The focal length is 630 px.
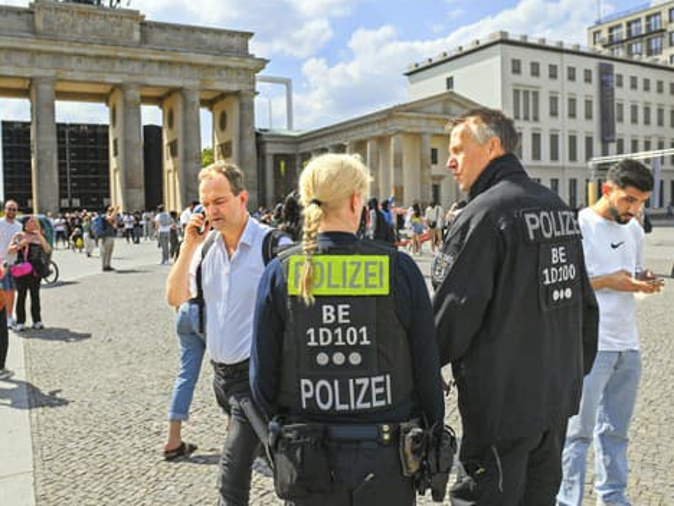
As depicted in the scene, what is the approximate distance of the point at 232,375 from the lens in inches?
124

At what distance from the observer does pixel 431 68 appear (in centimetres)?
6870

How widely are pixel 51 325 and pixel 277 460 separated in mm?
9395

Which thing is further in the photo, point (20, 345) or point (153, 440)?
point (20, 345)

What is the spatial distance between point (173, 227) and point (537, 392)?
2050cm

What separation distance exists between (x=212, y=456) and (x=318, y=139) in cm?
5769

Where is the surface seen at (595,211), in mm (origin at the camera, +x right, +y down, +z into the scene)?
(1459, -237, 3640)

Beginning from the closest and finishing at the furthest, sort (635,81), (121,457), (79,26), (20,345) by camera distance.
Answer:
(121,457) → (20,345) → (79,26) → (635,81)

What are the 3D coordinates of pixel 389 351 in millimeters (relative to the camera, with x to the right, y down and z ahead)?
(172, 322, 2105)

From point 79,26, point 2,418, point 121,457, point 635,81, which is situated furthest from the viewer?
point 635,81

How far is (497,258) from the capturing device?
2.29 m

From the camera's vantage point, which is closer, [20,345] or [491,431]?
[491,431]

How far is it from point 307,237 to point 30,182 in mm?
57503

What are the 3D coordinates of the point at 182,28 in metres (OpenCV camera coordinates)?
(-12.82, -18.61, 51.69)

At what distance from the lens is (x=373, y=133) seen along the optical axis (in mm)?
53911

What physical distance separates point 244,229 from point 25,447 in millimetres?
2864

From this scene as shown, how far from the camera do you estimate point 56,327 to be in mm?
10022

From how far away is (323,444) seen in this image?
204 cm

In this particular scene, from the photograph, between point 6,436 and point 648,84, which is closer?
point 6,436

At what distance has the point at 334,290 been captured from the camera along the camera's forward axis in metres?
2.05

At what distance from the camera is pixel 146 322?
10.3 metres

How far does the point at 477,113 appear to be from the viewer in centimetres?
256

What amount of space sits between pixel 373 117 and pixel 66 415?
1965 inches
